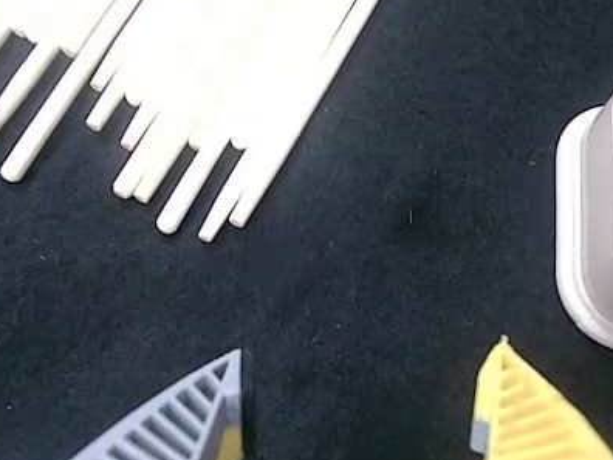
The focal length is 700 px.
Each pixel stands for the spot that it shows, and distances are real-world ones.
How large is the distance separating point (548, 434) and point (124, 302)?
0.11 meters

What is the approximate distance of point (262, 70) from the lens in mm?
205

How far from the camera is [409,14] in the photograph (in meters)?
0.22

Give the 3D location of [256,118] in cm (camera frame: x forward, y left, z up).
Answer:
(20.0, 1.4, 3.2)

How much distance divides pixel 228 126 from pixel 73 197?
4.7 centimetres

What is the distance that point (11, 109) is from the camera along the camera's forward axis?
0.638ft

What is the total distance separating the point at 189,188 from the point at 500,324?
9.1 centimetres

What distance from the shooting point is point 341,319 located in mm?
184

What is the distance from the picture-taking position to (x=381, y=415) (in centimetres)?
17.6

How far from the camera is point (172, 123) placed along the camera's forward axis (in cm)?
19.7

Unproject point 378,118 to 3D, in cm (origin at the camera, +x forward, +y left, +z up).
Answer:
(20.5, -2.1, 3.2)

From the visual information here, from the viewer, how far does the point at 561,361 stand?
0.609 ft

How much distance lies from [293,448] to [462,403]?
4.5 cm

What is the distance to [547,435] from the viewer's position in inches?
4.37

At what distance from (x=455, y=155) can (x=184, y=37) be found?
86 millimetres

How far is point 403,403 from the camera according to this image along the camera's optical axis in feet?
0.58

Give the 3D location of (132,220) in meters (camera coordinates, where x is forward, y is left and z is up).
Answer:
(0.188, 0.047, 0.002)

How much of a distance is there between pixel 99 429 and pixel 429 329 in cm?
8.7
